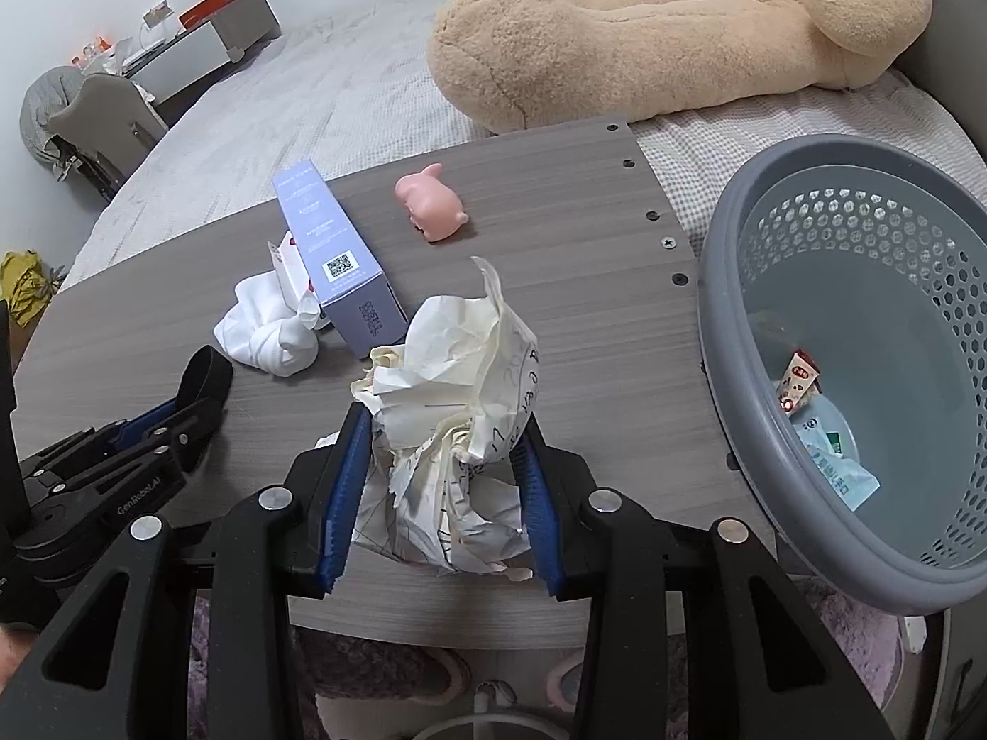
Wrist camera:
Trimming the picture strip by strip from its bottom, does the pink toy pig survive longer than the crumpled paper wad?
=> yes
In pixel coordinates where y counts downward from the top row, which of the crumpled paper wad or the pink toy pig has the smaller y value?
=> the pink toy pig
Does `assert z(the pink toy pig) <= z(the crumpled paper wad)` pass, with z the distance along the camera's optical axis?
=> no
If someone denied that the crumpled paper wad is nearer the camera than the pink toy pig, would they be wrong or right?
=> wrong
